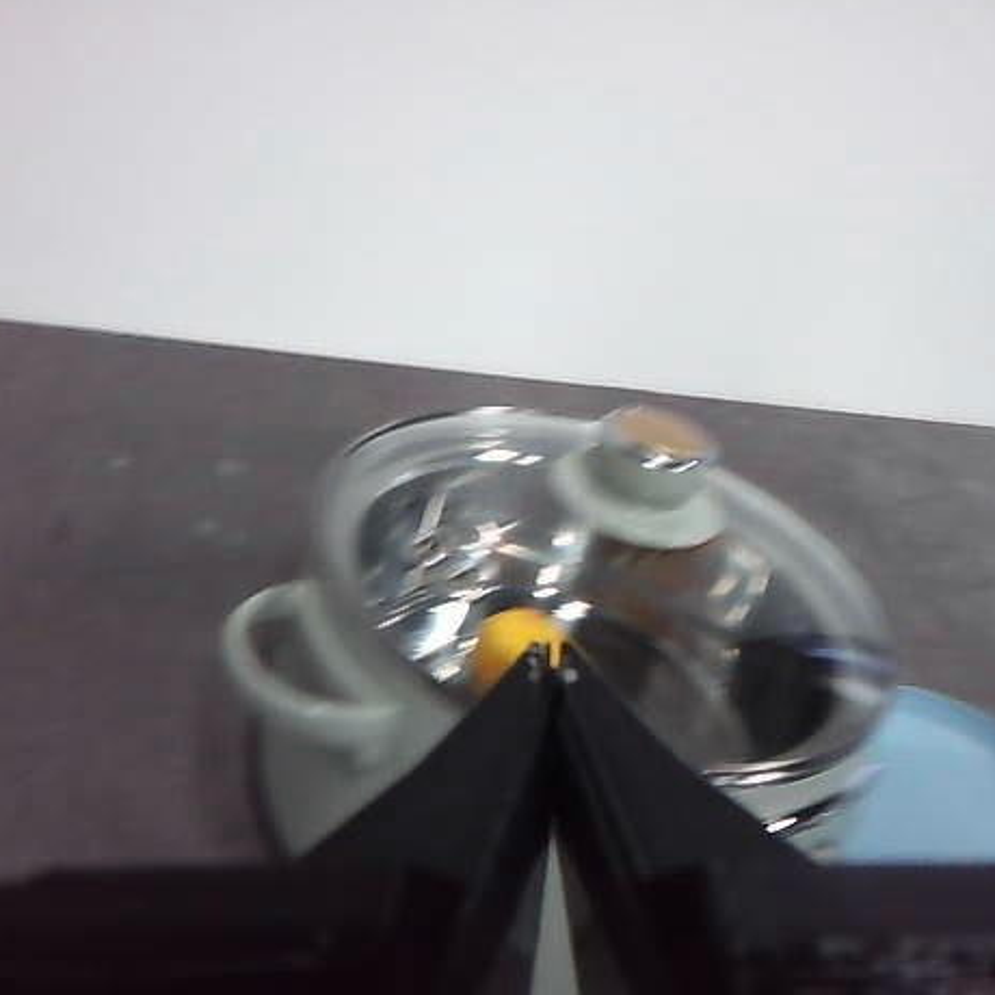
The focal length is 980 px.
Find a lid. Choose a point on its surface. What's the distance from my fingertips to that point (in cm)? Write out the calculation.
Where the fingertips would meet: at (549, 675), depth ≈ 13.3 cm
Lid: at (730, 621), depth ≈ 46.6 cm
Forward = object depth - fingertip depth = 46.6 - 13.3 = 33.3 cm
Right of the fingertips ≈ 8.5 cm
Down from the fingertips ≈ 4.2 cm
Total distance = √(forward² + right² + down²) = √(33.3² + 8.5² + 4.2²) = 34.6 cm
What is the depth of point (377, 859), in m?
0.078
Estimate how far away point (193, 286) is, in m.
0.781
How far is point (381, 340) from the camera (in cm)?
86.0
